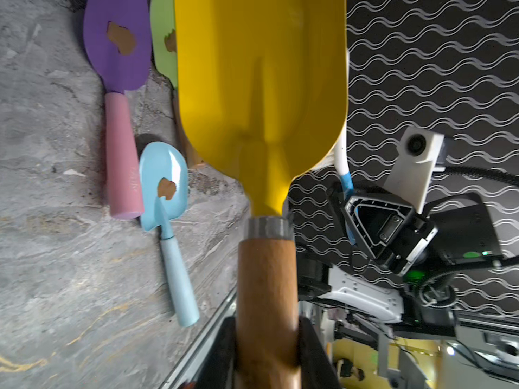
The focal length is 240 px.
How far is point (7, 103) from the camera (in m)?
0.152
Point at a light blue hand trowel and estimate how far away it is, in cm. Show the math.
Pixel: (162, 167)
Opposite edges: (159, 141), (172, 300)
Apparent span = √((172 − 159)² + (300 − 141)²) = 160 px
Real span ≈ 17.1 cm
Depth = focal length × real span ÷ apparent span = 240 × 17.1 ÷ 160 = 25.6 cm
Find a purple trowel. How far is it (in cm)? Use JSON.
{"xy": [116, 28], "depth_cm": 21.4}
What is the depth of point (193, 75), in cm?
9.7
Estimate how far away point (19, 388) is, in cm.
16.0
